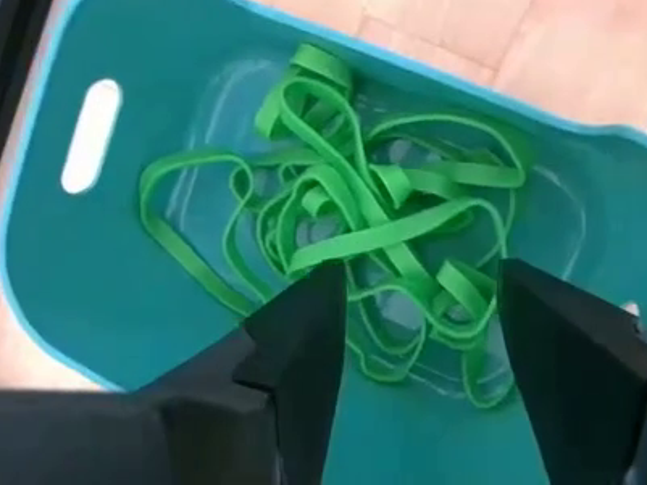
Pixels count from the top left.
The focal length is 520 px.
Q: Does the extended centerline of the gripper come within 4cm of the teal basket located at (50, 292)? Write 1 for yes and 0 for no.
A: 0
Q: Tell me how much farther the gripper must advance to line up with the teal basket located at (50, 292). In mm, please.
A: 25
